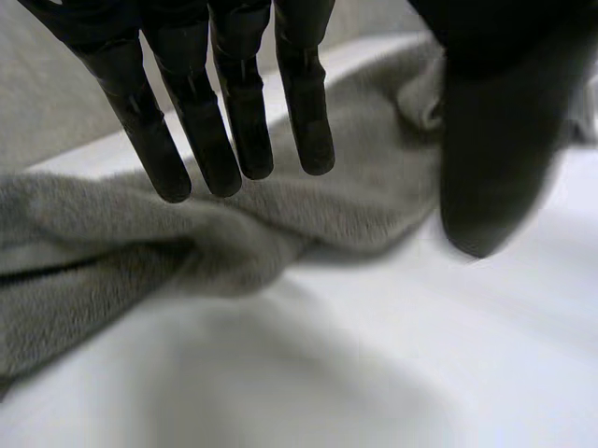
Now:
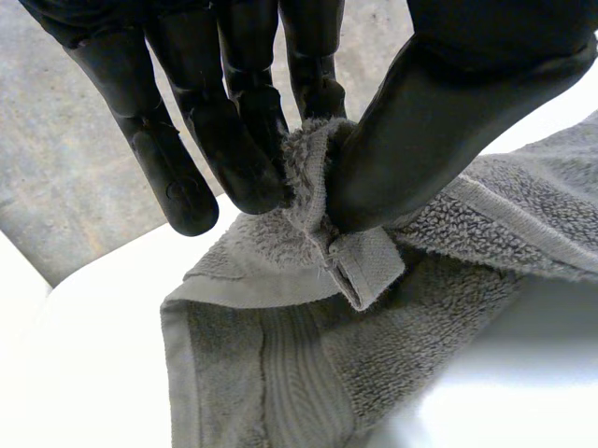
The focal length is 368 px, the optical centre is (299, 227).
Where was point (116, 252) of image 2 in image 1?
out of view
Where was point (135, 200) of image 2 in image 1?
out of view
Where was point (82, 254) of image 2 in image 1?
out of view
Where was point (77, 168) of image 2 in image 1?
out of view
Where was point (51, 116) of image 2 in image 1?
out of view
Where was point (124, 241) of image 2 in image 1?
out of view
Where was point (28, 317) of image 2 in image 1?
out of view
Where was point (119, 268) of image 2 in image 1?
out of view
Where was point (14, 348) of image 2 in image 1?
out of view
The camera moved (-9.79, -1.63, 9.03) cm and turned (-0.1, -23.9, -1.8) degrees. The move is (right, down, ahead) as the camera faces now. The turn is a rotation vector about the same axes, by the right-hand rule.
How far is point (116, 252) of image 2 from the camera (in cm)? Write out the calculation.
In image 1: out of view, so can't triangulate
Depth by eye ≈ 58.2 cm
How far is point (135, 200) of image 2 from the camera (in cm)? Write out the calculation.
In image 1: out of view, so can't triangulate
Depth by eye ≈ 58.1 cm
